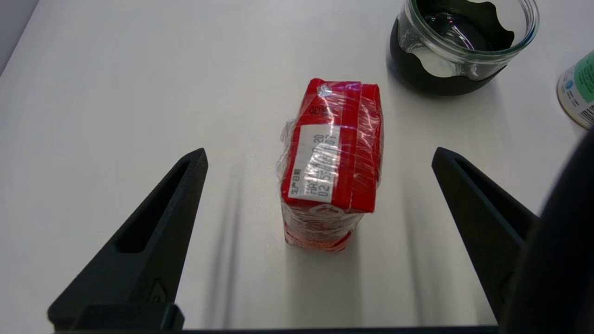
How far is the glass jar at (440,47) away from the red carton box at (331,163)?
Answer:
0.123 metres
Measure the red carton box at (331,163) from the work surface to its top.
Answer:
0.091 metres
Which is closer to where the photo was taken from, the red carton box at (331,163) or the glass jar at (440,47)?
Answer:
the red carton box
